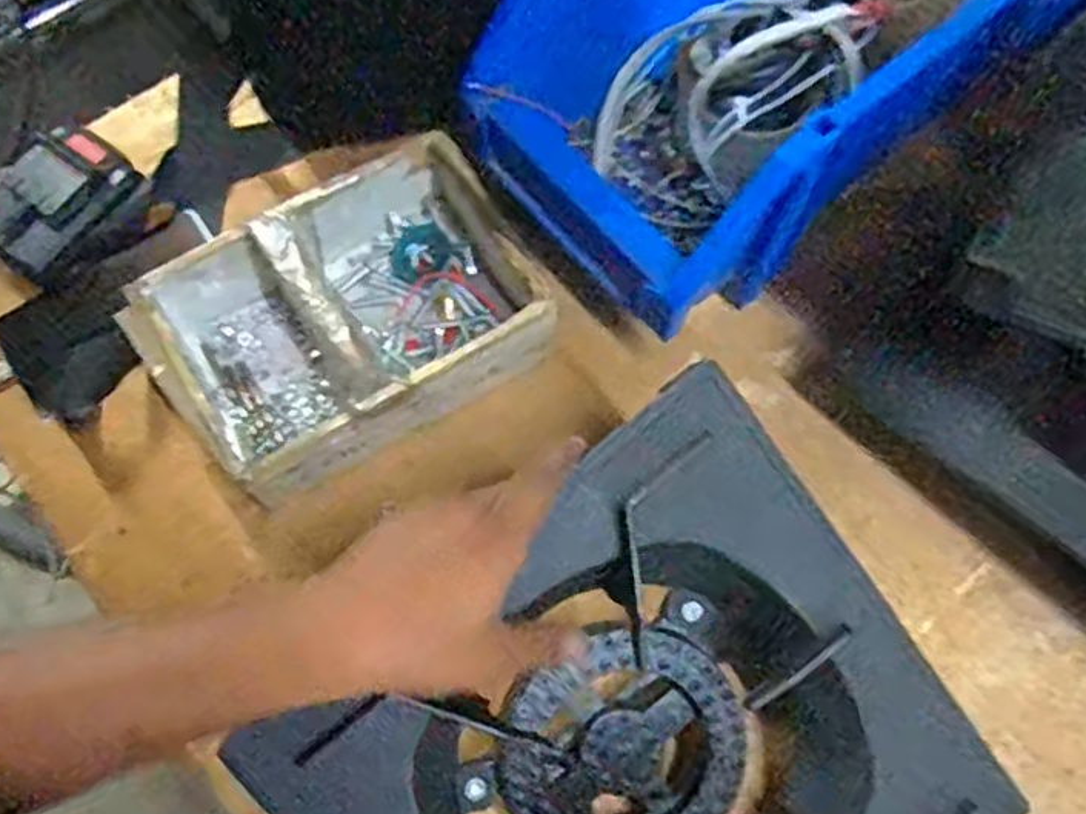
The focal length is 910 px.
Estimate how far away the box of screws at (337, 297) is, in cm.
57.2
